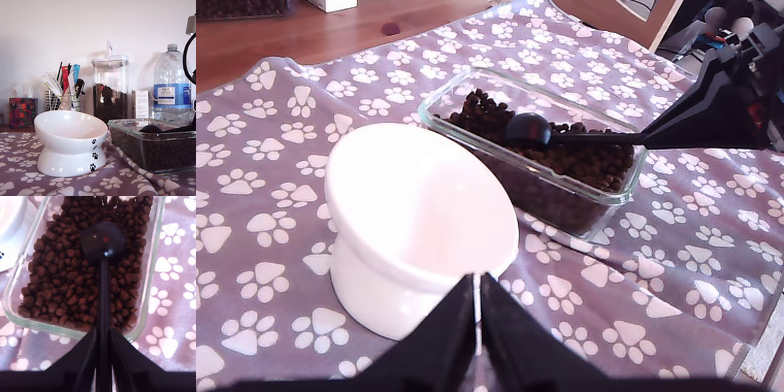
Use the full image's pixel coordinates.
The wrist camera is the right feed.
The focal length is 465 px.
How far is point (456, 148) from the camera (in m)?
0.345
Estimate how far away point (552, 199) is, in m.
0.363
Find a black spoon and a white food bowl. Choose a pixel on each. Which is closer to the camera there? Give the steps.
Black spoon: at (530, 127), depth ≈ 40.2 cm
White food bowl: at (412, 221), depth ≈ 31.9 cm
Compare the depths: 31.9 < 40.2
Answer: white food bowl
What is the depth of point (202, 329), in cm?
27.9
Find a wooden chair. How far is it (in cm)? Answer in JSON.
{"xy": [590, 2], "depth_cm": 80.8}
